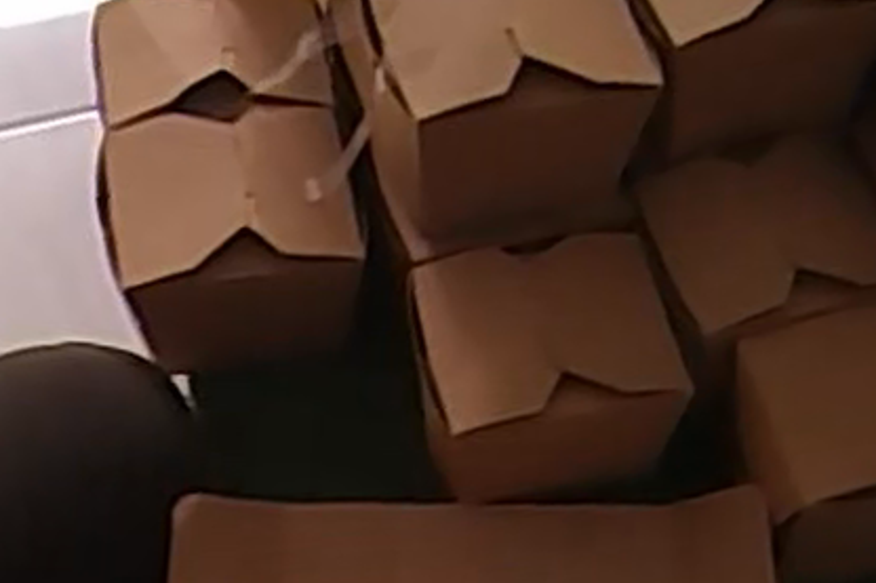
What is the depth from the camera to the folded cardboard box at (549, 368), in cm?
62.2
